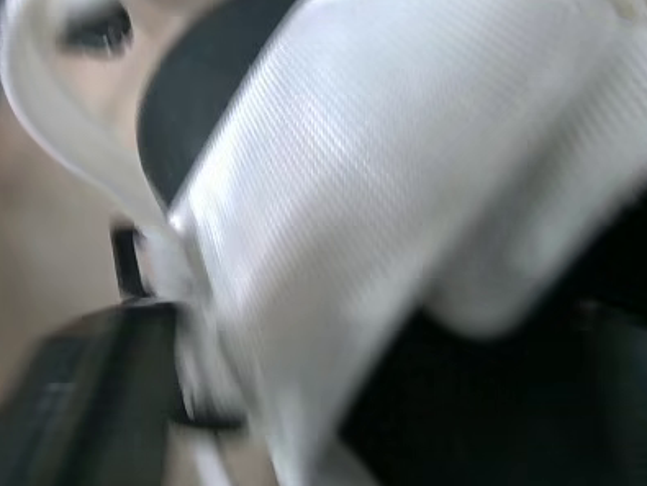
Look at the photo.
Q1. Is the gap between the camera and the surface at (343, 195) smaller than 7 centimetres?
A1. no

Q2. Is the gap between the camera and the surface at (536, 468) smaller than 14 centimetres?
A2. yes

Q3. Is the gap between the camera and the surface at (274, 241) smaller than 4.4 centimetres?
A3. no

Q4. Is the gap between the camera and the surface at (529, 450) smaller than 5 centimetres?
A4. no

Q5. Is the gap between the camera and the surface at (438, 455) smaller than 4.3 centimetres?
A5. no

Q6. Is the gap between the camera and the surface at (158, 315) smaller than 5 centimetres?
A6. no

